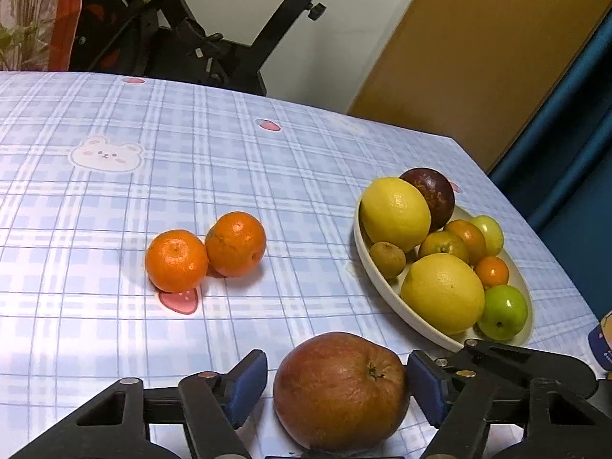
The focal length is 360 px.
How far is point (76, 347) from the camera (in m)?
0.145
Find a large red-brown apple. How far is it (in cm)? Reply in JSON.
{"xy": [340, 397], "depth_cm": 12.9}
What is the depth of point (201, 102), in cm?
35.0
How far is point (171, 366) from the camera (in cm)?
16.6
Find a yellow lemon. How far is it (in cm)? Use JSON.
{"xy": [442, 289], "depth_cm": 22.5}
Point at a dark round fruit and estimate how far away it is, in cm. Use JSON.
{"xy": [433, 186], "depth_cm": 29.8}
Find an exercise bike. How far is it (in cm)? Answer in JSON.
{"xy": [120, 34], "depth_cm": 74.6}
